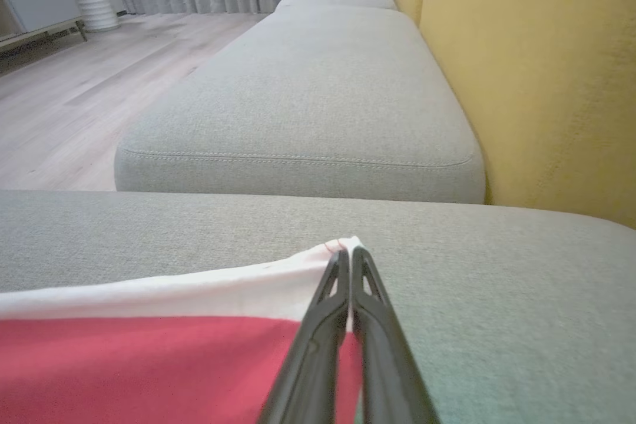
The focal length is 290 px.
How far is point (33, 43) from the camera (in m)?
2.066
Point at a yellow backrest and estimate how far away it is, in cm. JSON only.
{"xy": [586, 78], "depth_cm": 28.7}
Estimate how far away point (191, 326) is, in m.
0.154
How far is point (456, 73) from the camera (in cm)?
62.7
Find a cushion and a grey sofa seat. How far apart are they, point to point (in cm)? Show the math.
Cushion: pixel (316, 113), depth ≈ 41.8 cm
Grey sofa seat: pixel (562, 318), depth ≈ 18.2 cm
Gap in the image plane ≈ 29.3 cm
Depth gap = 41.8 - 18.2 = 23.6 cm
Straight-line distance = sqrt(gap in the image plane^2 + depth gap^2) = sqrt(29.3^2 + 23.6^2) = 37.6 cm
